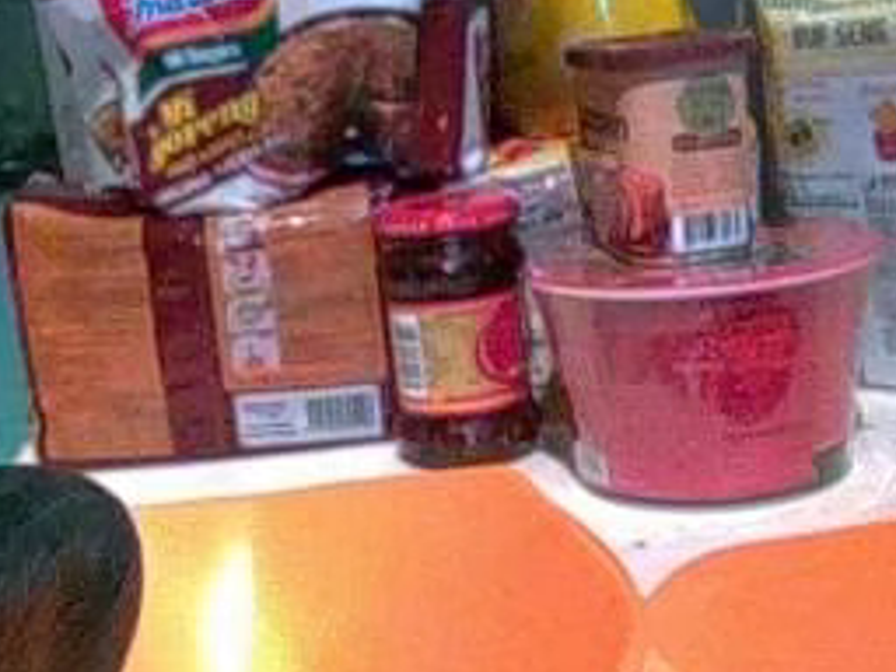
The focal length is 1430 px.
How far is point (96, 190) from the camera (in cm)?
62.3
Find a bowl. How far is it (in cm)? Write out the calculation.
Location: (712, 376)
Edge pixels: (563, 386), (855, 352)
Size in pixels = √((855 − 563)² + (386 − 352)²) = 294 px
Actual size ≈ 10.1 cm
Depth = focal length × actual size ÷ size in pixels = 1430 × 10.1 ÷ 294 = 49.1 cm
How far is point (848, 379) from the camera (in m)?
0.50
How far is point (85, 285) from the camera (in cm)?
60.0
